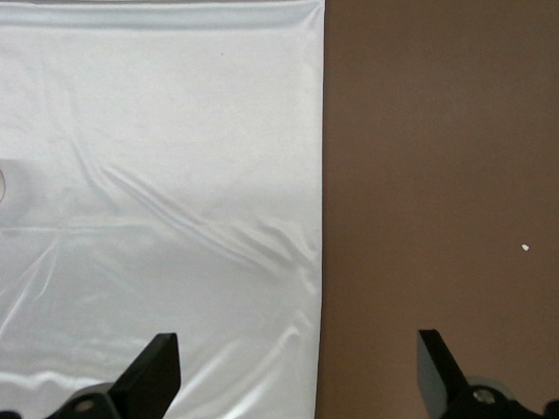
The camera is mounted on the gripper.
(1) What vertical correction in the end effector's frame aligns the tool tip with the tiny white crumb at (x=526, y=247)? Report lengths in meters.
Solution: 0.054m down
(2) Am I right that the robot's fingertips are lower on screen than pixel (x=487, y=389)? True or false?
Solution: False
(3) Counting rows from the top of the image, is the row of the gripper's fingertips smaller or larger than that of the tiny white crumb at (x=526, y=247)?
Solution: Larger
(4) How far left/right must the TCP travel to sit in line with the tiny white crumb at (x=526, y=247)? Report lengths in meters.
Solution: 0.268m right
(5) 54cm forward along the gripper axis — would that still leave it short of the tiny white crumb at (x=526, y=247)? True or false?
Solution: False
